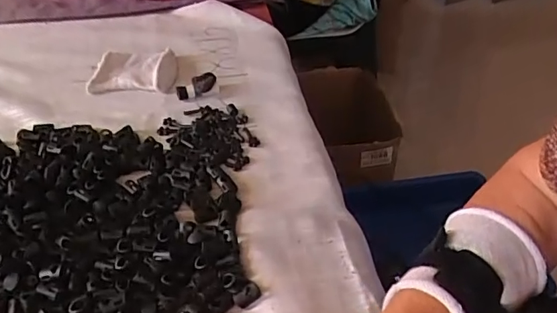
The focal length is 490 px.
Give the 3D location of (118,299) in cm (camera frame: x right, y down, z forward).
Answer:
(-11.5, 10.2, 35.0)

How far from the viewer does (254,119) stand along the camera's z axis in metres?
0.504

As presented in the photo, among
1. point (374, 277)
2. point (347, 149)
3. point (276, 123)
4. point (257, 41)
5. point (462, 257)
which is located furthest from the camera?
point (347, 149)

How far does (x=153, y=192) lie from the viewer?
42.7 cm

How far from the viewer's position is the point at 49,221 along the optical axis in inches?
15.85

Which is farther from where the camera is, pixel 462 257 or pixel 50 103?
pixel 50 103

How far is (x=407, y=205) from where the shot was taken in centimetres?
73.1

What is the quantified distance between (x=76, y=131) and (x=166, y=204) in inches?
5.74

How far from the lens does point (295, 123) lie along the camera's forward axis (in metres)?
0.496

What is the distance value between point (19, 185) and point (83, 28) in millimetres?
301

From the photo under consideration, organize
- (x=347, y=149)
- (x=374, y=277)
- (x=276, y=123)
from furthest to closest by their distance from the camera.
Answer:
(x=347, y=149)
(x=276, y=123)
(x=374, y=277)

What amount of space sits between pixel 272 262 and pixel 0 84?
40.3 centimetres

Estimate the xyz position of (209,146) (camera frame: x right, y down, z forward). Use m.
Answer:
(-0.067, -0.010, 0.478)

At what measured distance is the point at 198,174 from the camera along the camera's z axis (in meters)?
0.450

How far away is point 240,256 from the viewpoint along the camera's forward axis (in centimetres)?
39.3

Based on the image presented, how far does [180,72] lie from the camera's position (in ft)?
1.837

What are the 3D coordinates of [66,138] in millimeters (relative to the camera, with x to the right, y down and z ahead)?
(-209, -18, 482)

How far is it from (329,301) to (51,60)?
0.450 meters

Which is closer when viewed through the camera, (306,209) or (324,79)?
(306,209)

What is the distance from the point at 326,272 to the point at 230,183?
119 mm

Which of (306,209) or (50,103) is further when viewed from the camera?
(50,103)

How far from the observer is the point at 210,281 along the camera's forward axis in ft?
1.234

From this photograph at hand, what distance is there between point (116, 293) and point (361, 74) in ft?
1.971
